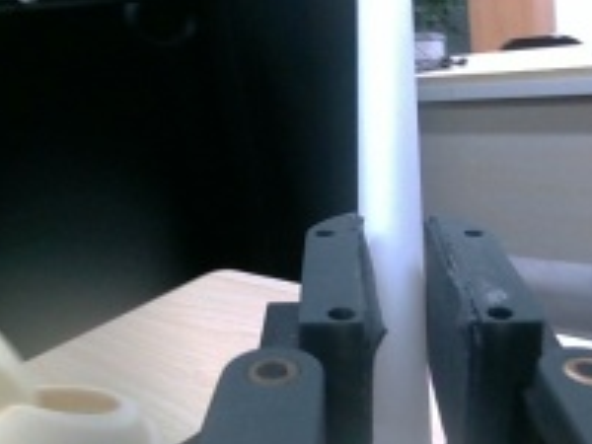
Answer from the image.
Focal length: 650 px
The surface at column 321, row 327 sits eight centimetres from the camera.
In the real scene, the surface at column 442, row 152 and the surface at column 51, row 238 are separated by one hundred one centimetres, point to point.
Out of the surface at column 442, row 152 and the surface at column 578, row 90, closest to the camera is the surface at column 578, row 90.
As the crow flies, the surface at column 253, row 374 to the surface at column 256, row 161 is one hundred seventeen centimetres.
